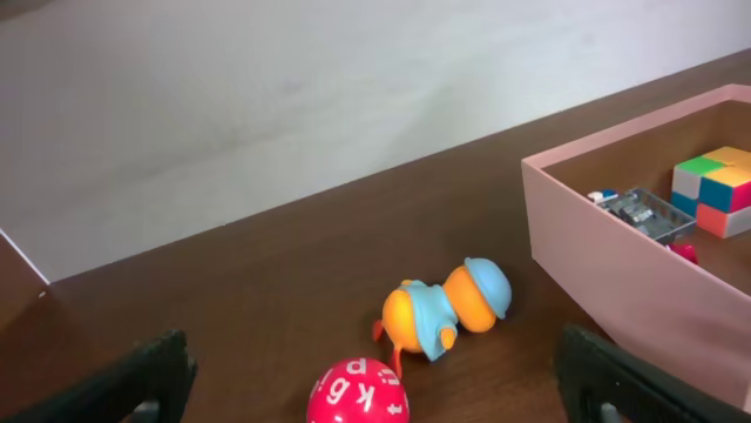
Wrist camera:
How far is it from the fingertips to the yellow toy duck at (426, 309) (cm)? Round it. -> 20 centimeters
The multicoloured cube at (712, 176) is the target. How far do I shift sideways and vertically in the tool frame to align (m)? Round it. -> 0.27 meters to the right / 0.03 meters down
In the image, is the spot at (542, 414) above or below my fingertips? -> below
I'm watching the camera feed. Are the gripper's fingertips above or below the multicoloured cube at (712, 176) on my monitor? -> below
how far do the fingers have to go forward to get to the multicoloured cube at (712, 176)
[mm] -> 210 millimeters
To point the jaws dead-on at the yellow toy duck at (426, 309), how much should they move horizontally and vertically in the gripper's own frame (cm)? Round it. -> 4 centimeters to the right / 12 centimeters down
